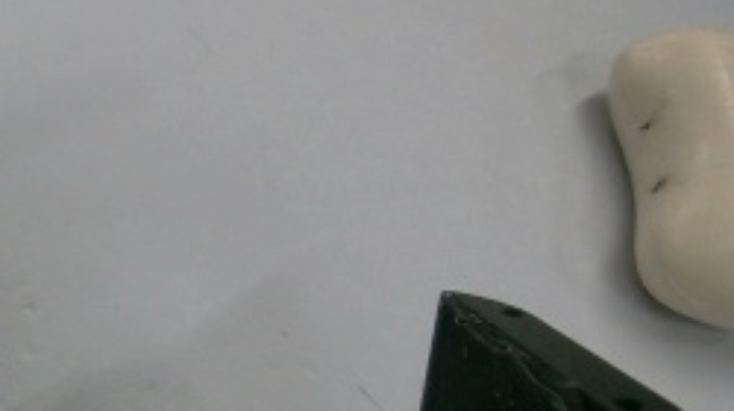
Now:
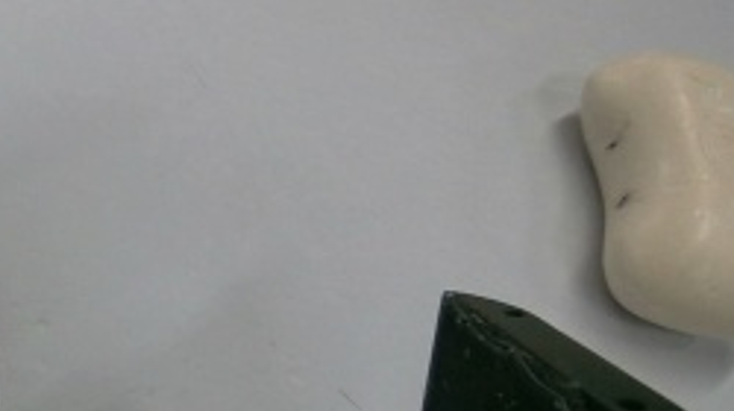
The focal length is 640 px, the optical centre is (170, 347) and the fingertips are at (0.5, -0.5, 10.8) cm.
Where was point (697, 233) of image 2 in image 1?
out of view
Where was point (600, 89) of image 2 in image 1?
[633, 66]
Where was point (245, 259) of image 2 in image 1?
[255, 242]
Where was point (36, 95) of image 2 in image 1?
[28, 56]
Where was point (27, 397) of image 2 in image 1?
[21, 394]
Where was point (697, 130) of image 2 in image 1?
out of view
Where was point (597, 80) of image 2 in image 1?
[630, 56]
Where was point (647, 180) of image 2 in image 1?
[686, 163]
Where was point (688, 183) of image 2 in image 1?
[733, 166]
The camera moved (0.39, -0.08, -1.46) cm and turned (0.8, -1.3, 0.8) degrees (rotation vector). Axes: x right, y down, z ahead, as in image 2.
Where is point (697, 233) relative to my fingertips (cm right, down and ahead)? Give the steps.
In image 1: out of view, so can't triangulate
Estimated depth ~ 16.2 cm
Right of the camera ~ 13.5 cm
Down from the camera ~ -2.9 cm
Offset = (right, down, depth) - fingertips = (13.5, -2.9, 16.2) - (0.5, -0.5, 10.8) = (13.0, -2.4, 5.4) cm
Between the fingers? no
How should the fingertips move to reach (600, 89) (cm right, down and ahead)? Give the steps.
In image 1: (633, 66)
Lens distortion: small
With the camera's turn undone = (633, 66) rotated by (-0.8, 1.3, -0.8) degrees = (649, 65)
Parallax in x = 649 - 600 = 49 px
Pixels from centre = 649 - 170 = 479 px
Depth = (focal length * move right - pixels from centre * move ahead) / parallax = (640 * 0.39 - 479 * (-1.46)) / 49 = (249.6 - (-699.34)) / 49 = 948.94 / 49 = 19.4 cm
Right of the camera ~ 13.2 cm
Down from the camera ~ -7.9 cm
Offset = (right, down, depth) - fingertips = (13.2, -7.9, 19.4) - (0.5, -0.5, 10.8) = (12.7, -7.4, 8.6) cm
Between the fingers? no
